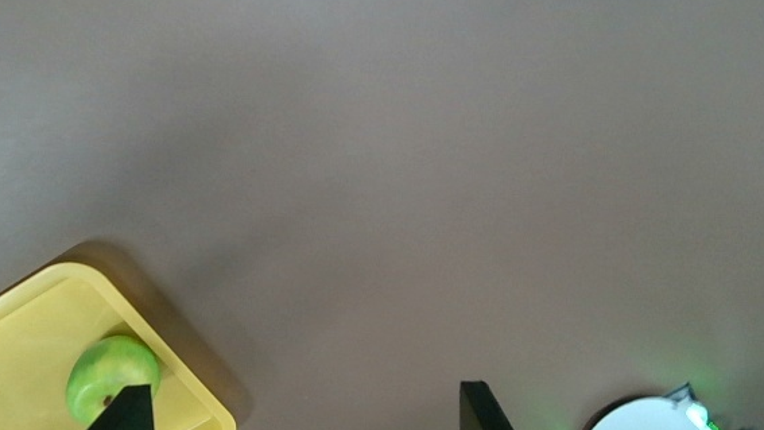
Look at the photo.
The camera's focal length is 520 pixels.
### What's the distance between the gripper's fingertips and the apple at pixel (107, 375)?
Approximately 362 mm.

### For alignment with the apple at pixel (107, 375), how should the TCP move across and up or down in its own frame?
Left 192 mm / down 125 mm.

